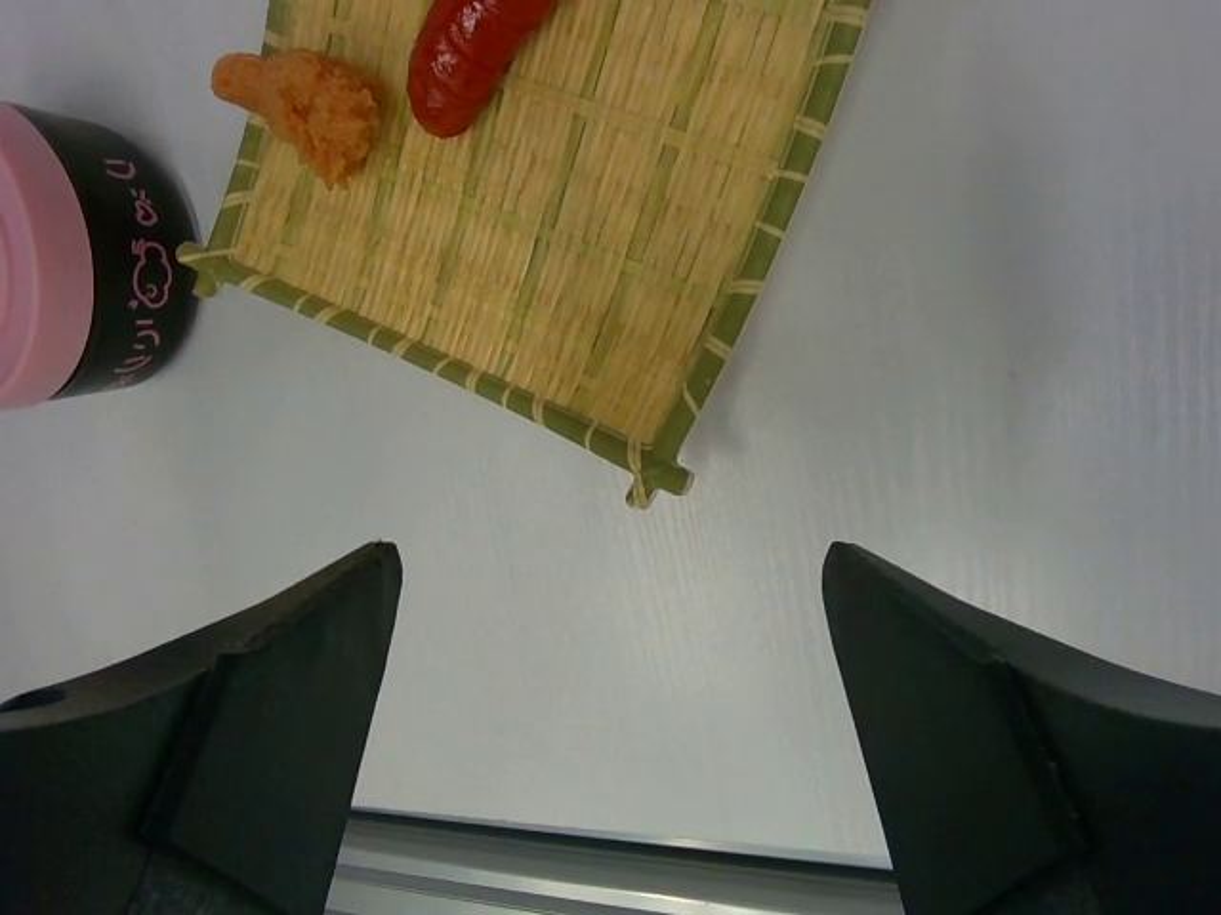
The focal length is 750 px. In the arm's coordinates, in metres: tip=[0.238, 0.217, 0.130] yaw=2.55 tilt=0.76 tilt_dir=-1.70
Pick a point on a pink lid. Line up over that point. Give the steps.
Pink lid: pixel (44, 237)
Spot straight below the gripper: (748, 457)
Error right in the picture ≈ -0.234 m
Error up in the picture ≈ 0.077 m
Picture right, in the arm's axes = (cos(yaw), sin(yaw)) = (cos(2.55), sin(2.55)) = (-0.830, 0.558)
Picture up, in the arm's axes = (-sin(yaw), cos(yaw)) = (-0.558, -0.830)
Move = error right * picture right + error up * picture up = -0.234 * (-0.830, 0.558) + 0.077 * (-0.558, -0.830) = (0.151, -0.194) m
Goal = tip + move = (0.238, 0.217) + (0.151, -0.194) = (0.389, 0.023) m
Length of the move = sqrt(0.151^2 + (-0.194)^2) = 0.246 m
Lined up to begin with (within 0.02 m)? 0.246 >= 0.02, so no
